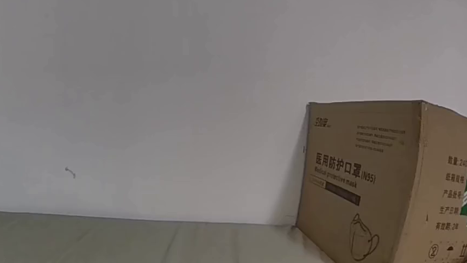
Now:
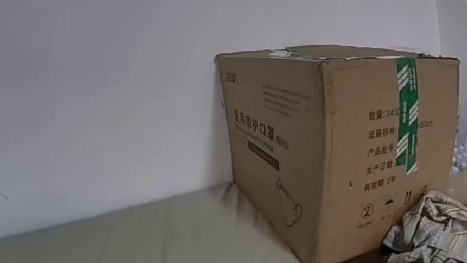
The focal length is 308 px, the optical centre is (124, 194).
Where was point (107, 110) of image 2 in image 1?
[203, 121]
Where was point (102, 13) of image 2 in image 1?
[223, 33]
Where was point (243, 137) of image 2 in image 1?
[321, 179]
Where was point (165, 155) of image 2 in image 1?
[242, 181]
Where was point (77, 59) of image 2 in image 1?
[190, 66]
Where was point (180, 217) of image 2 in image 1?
[247, 239]
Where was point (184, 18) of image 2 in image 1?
[290, 61]
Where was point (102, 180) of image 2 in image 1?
[176, 187]
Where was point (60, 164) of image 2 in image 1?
[141, 159]
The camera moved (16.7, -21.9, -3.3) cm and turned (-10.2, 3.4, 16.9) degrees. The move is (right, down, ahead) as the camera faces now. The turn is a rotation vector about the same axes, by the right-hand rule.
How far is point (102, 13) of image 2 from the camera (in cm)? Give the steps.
Same point in image 1: (223, 33)
Lens distortion: too large to triangulate
Depth ~ 91.1 cm
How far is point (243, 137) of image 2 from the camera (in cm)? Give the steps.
Same point in image 1: (321, 179)
Lens distortion: too large to triangulate
Depth ~ 97.2 cm
